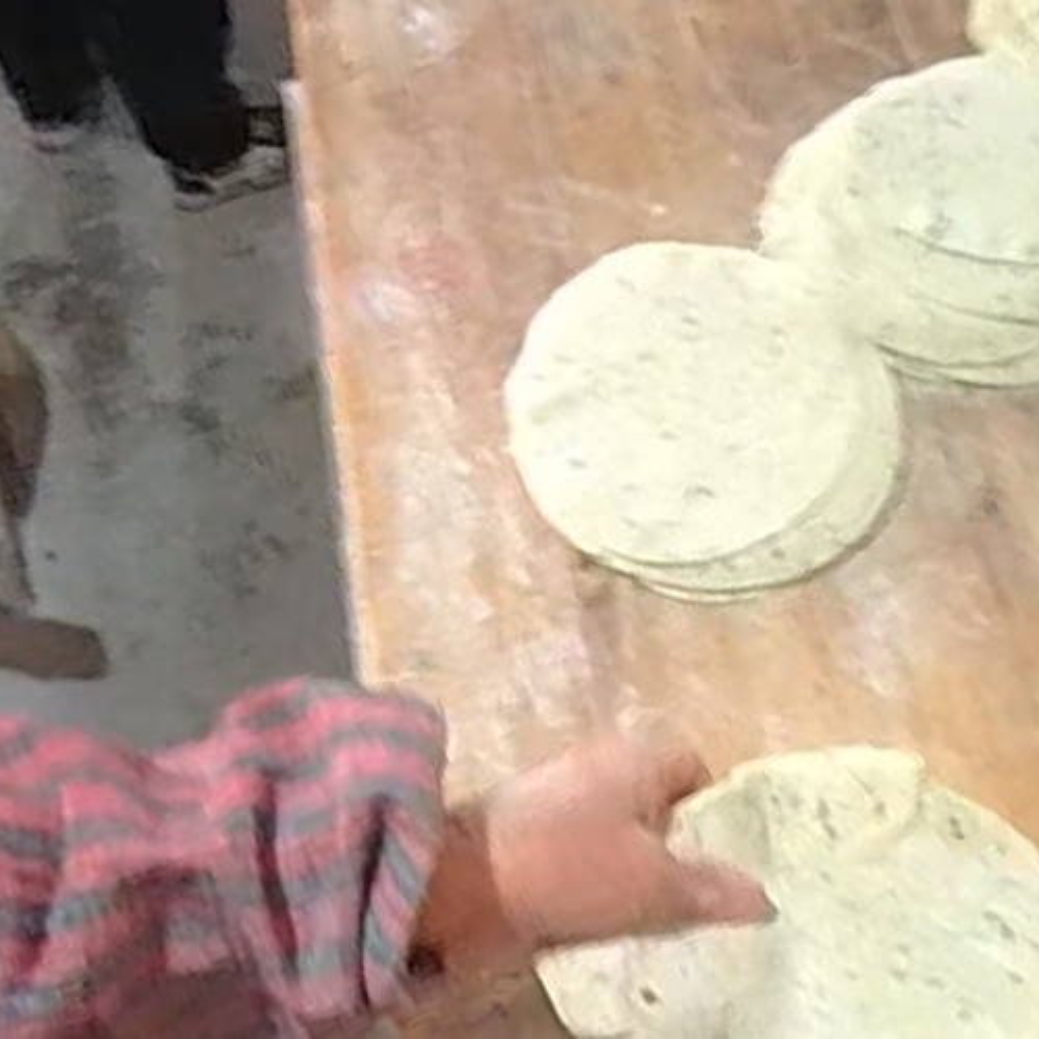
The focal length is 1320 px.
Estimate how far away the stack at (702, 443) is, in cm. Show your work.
Opposite edges: (504, 420), (903, 422)
Real size ≈ 17.3 cm
Apparent size = √((903 - 504)² + (422 - 420)²) = 399 px
Distance = focal length × real size / apparent size = 1320 × 17.3 / 399 = 57.2 cm
